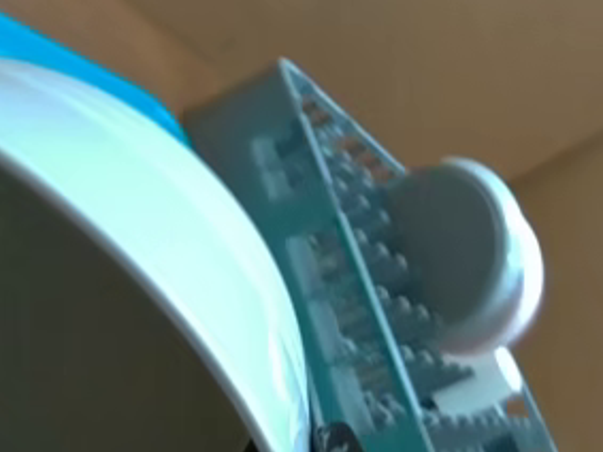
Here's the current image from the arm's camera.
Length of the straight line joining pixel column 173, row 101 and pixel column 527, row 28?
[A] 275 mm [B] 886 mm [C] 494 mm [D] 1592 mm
C
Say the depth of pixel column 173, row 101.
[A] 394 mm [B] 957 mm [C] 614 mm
C
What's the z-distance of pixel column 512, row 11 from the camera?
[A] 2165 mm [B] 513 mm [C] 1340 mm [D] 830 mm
D
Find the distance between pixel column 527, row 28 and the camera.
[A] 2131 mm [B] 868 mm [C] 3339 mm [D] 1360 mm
B
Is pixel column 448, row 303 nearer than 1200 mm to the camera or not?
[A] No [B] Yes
B
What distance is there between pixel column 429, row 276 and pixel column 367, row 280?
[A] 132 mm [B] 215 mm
B
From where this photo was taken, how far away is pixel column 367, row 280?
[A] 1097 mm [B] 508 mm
B
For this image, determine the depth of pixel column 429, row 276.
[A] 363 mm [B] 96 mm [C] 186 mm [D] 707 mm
D
